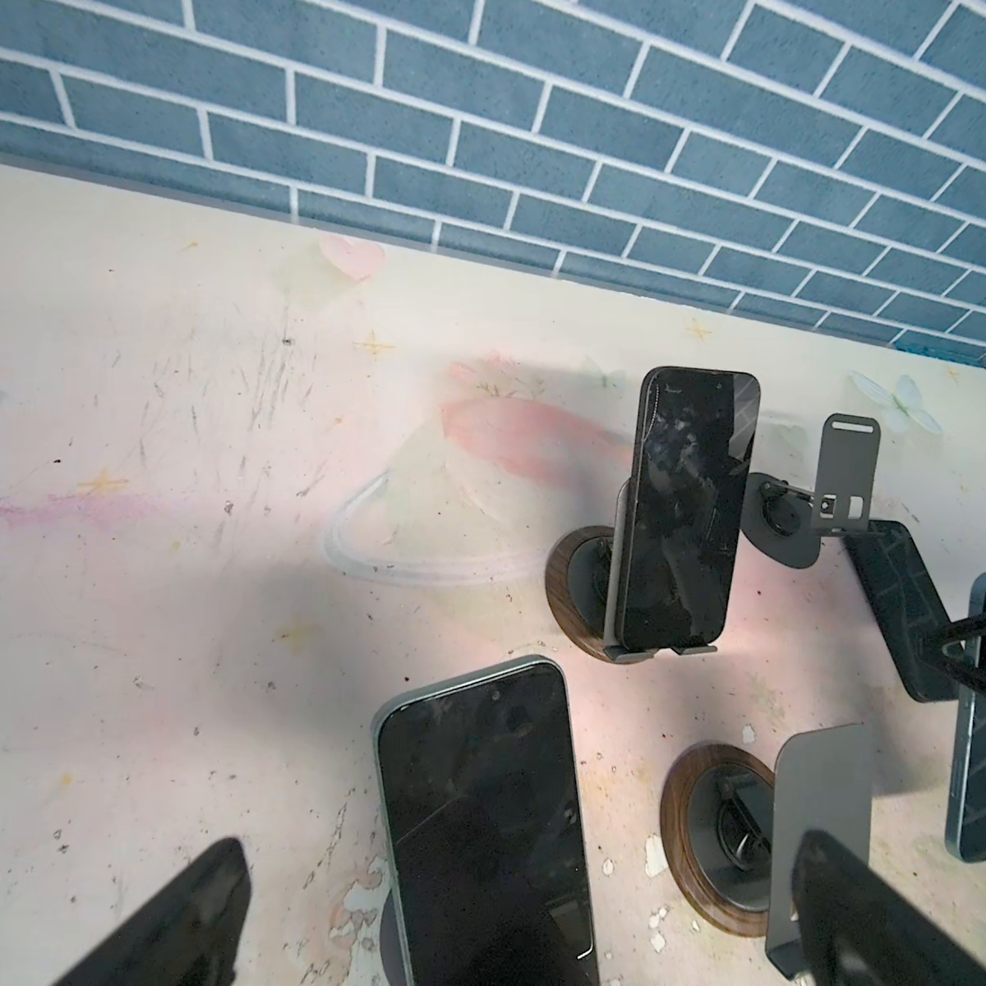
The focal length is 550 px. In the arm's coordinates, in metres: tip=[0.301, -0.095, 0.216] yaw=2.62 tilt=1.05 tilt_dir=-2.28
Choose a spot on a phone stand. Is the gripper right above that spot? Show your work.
Phone stand: pixel (787, 515)
Where the gripper would land: (409, 884)
Error right in the image ≈ 0.306 m
Error up in the image ≈ 0.253 m
Image right, in the arm's axes = (cos(yaw), sin(yaw)) = (cos(2.62), sin(2.62)) = (-0.867, 0.498)
Image up, in the arm's axes = (-sin(yaw), cos(yaw)) = (-0.498, -0.867)
Move = error right · image right + error up · image up = 0.306 · (-0.867, 0.498) + 0.253 · (-0.498, -0.867) = (-0.391, -0.067) m
New position = tip + move = (0.301, -0.095) + (-0.391, -0.067) = (-0.090, -0.162) m
Distance to move = √((-0.391)² + (-0.067)²) = 0.397 m
Lined up (within 0.02 m)? 0.397 ≥ 0.02, so no
